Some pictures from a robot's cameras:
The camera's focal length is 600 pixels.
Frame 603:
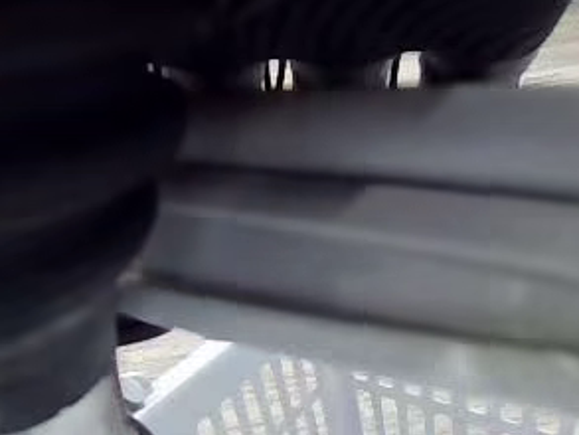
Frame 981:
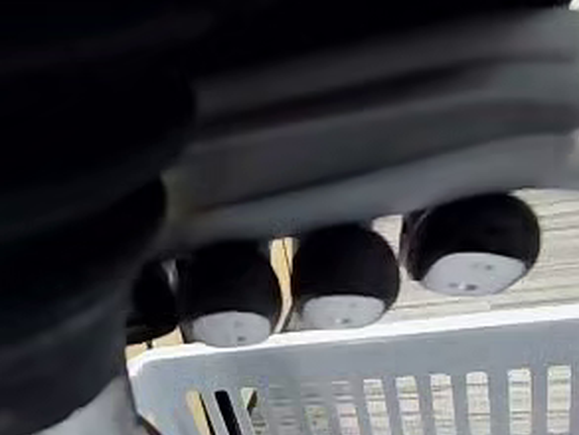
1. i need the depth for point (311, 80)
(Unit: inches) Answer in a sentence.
The depth is 3.2 inches.
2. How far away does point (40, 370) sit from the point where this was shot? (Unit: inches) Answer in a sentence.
Point (40, 370) sits about 2.5 inches away.
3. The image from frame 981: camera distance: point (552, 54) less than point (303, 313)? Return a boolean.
True
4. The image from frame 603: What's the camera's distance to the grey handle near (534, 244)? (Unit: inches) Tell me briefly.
Estimated at 2.5 inches.
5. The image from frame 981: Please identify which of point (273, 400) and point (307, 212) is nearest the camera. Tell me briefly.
Looks like point (307, 212).
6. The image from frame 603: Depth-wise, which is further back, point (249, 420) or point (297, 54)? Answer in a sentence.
It would be point (249, 420).
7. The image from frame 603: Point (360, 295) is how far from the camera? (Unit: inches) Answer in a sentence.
It's 2.8 inches away.
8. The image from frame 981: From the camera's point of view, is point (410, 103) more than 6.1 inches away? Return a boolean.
False
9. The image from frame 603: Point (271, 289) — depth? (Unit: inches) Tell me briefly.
Somewhere near 2.9 inches.
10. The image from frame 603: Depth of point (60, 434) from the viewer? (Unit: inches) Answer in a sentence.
It's roughly 2.8 inches from the lens.
